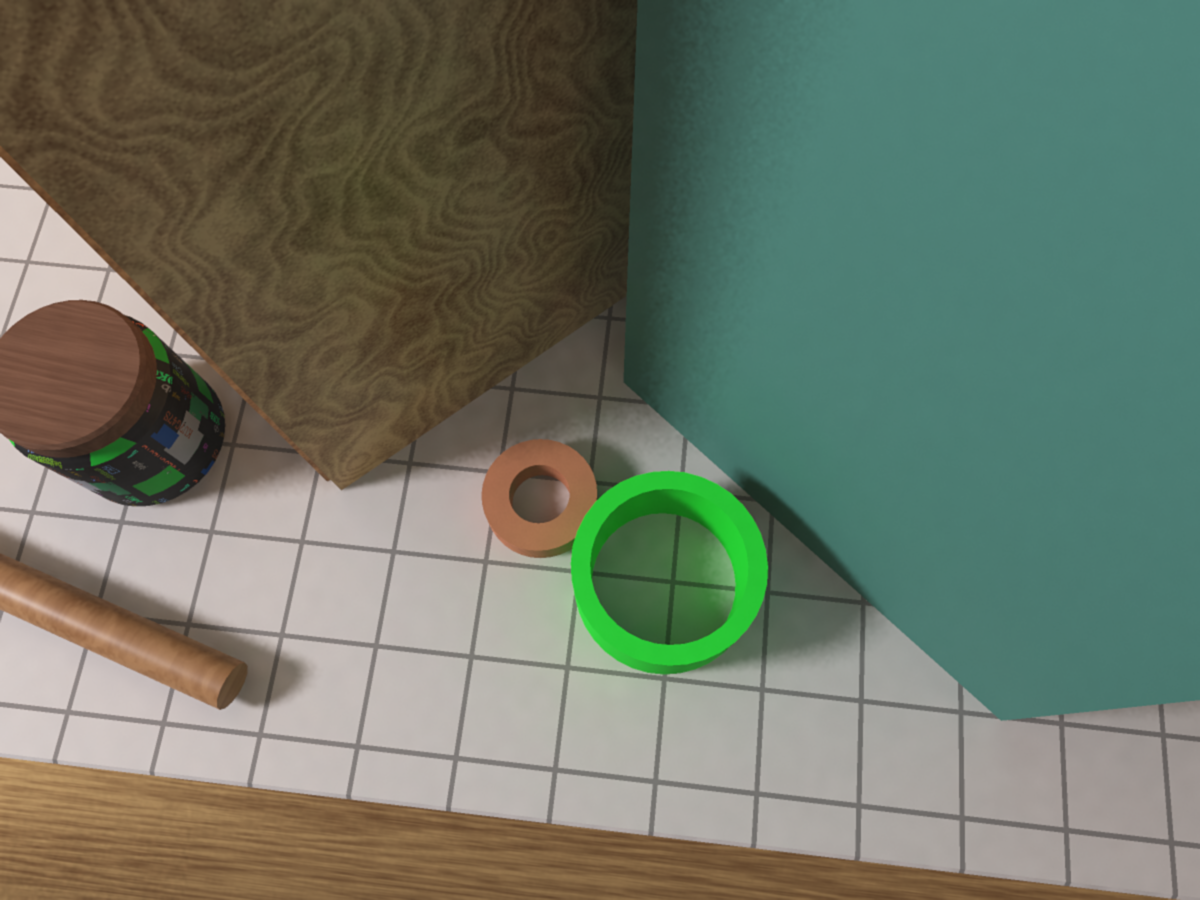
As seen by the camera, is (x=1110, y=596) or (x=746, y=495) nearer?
(x=1110, y=596)

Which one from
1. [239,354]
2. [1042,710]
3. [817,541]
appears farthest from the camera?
[817,541]

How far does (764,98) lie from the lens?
9.96 inches

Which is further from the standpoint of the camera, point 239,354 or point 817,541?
point 817,541

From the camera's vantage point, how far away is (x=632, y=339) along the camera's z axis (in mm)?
467

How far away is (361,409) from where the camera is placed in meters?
0.449

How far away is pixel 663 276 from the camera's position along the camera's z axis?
1.262 feet

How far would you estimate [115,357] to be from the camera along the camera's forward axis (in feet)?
1.421

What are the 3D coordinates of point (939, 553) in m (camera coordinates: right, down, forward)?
(0.139, 0.042, 0.380)

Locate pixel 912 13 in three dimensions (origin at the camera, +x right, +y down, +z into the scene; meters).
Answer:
(0.066, -0.092, 0.196)

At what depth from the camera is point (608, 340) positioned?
0.537 m

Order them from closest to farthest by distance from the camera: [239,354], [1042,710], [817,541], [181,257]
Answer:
[181,257]
[239,354]
[1042,710]
[817,541]

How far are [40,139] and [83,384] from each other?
22.8cm

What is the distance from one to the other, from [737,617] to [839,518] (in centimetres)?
6.7

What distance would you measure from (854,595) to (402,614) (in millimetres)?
238

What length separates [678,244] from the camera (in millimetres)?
354

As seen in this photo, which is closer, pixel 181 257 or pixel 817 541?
pixel 181 257

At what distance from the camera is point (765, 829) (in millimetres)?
453

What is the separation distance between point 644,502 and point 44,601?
0.306 m

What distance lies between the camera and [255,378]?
1.218ft

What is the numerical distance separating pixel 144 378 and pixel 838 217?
328 mm

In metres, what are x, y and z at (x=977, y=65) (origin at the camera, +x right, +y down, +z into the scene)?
(0.079, -0.080, 0.194)

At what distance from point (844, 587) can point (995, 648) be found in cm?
9.5
